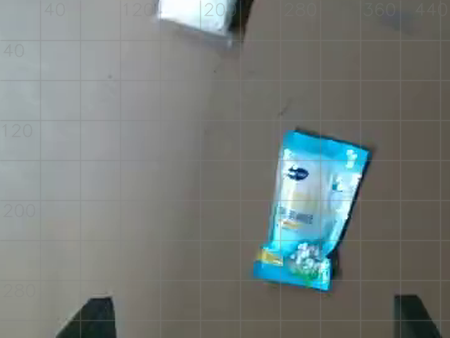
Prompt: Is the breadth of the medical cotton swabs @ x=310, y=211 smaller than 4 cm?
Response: No.

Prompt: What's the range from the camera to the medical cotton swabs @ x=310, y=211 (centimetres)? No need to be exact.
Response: 53 cm.

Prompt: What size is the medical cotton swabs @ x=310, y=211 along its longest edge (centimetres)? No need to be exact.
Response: 18 cm.

